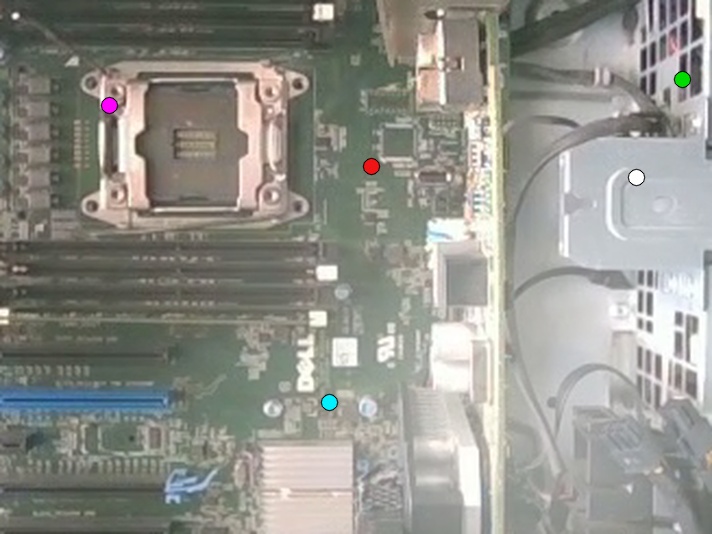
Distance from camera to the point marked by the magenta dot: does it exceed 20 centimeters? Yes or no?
yes

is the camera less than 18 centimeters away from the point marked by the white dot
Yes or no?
no

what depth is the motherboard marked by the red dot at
39.4 centimeters

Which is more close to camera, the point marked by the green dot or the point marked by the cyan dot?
the point marked by the green dot

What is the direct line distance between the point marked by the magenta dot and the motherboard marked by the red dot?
12.1 centimeters

